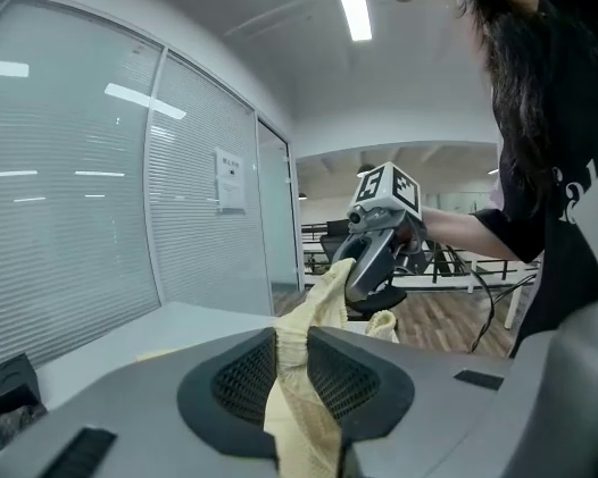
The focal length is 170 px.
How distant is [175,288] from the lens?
2.621 ft

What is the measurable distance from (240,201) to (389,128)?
2.314 meters

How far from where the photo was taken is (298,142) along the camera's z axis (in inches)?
100.26

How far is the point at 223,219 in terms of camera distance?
3.948ft

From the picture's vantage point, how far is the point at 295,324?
4.21 inches

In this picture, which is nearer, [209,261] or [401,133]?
[209,261]

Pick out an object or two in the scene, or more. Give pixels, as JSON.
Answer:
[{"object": "cloth", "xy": [292, 393]}]

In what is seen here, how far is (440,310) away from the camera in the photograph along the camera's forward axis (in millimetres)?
1672

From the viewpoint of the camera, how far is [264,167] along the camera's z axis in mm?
1833

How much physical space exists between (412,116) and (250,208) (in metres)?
2.602

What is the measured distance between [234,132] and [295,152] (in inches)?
55.53

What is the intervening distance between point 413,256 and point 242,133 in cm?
171.7

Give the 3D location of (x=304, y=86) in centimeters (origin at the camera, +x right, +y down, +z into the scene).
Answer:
(12.4, -262.0, 242.1)

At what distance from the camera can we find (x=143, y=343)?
1.265 ft

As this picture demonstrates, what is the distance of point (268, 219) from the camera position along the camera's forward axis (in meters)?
1.885

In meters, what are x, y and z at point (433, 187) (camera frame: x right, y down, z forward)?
(2.905, -1.118, 3.157)

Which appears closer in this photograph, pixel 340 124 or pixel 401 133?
pixel 401 133

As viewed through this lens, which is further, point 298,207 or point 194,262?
point 298,207
